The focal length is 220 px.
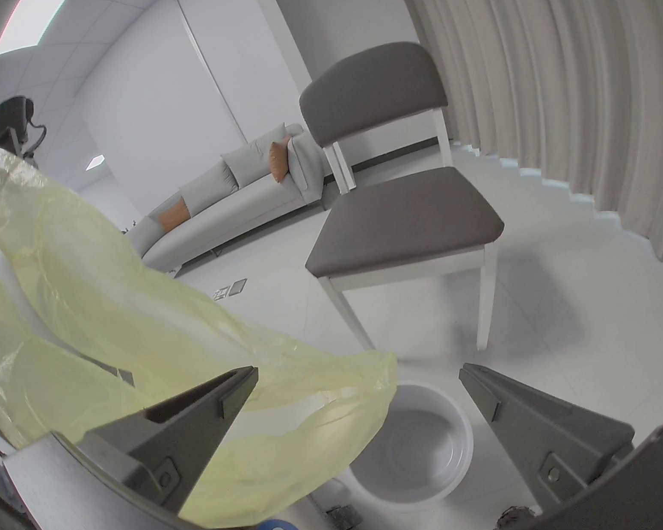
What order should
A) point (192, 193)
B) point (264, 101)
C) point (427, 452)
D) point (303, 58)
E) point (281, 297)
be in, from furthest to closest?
1. point (192, 193)
2. point (264, 101)
3. point (303, 58)
4. point (281, 297)
5. point (427, 452)

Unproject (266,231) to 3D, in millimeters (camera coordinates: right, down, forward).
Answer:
(-619, -319, 2077)

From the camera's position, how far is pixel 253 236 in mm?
2133

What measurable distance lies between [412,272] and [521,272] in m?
0.598

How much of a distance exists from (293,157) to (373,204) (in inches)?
49.44

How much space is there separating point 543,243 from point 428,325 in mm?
617

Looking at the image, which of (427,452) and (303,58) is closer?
(427,452)

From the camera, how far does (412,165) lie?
1.851 meters

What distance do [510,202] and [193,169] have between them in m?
3.073

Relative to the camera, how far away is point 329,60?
5.394ft

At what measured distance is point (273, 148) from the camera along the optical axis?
57.61 inches

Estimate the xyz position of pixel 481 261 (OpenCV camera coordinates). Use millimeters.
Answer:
(276, -6, 354)

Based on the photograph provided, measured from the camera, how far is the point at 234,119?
6.555 feet

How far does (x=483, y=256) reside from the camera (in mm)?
347

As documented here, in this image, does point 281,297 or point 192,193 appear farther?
point 192,193

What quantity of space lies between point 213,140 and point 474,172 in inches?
102.14

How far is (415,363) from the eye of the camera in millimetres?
621

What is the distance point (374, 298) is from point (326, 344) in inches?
10.57

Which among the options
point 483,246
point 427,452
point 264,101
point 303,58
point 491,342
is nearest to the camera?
point 483,246

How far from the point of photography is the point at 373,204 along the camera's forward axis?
534 millimetres

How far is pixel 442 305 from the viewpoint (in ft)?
2.360

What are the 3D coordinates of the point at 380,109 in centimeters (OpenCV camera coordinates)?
(12.2, -41.0, 50.0)
